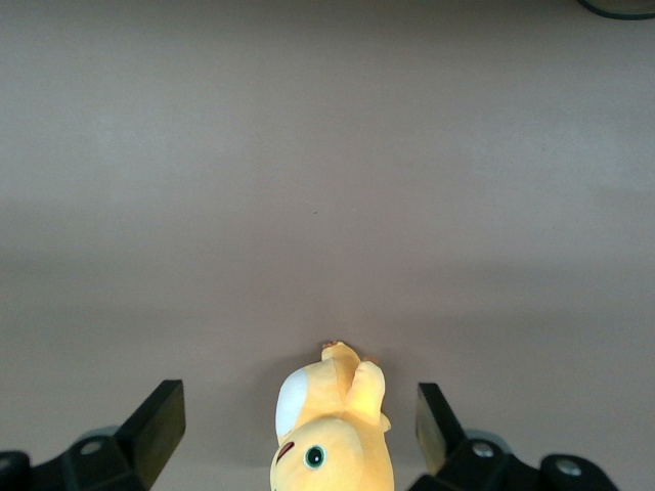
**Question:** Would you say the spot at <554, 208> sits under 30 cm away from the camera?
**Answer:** Nope

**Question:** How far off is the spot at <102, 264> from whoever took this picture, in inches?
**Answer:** Roughly 21.2 in

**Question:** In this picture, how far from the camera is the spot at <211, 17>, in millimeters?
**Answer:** Roughly 498 mm

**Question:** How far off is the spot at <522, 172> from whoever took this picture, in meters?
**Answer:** Roughly 0.516 m

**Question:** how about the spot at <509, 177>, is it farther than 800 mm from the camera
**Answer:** Nope

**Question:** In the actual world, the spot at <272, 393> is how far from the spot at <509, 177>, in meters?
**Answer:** Roughly 0.423 m

